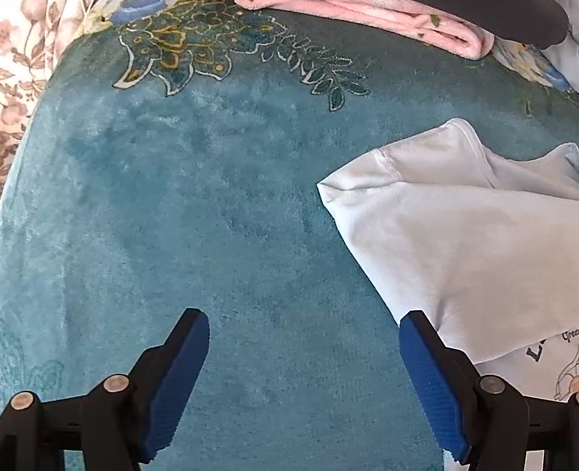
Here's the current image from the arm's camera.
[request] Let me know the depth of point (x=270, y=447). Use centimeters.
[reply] 15.0 cm
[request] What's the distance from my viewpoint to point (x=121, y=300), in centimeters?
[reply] 17.1 cm
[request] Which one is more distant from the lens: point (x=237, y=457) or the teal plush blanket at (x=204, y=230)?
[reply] The teal plush blanket at (x=204, y=230)
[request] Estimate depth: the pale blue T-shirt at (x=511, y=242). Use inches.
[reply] 8.4 in
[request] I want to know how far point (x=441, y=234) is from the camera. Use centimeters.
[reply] 20.1 cm
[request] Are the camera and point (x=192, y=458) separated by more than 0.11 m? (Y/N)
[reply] Y
